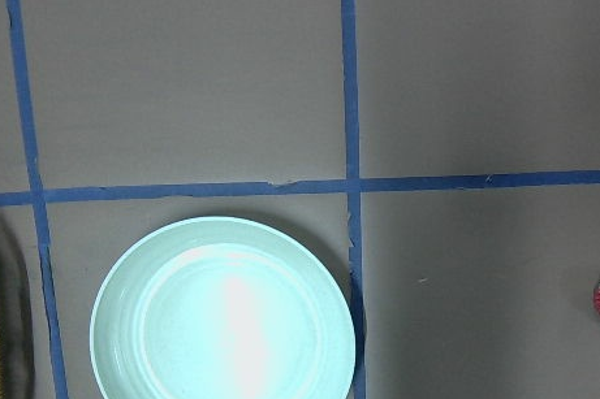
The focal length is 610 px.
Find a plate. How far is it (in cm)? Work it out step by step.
Position in the image: (219, 311)
Edge pixels: (91, 318), (353, 365)
Size in pixels = √((353 - 91)² + (365 - 318)²) = 266 px
Real size ≈ 19.8 cm
Distance from the camera = focal length · real size / size in pixels = 610 · 19.8 / 266 = 45.4 cm
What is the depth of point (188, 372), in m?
0.472
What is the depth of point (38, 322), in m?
0.472
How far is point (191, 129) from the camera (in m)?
0.440
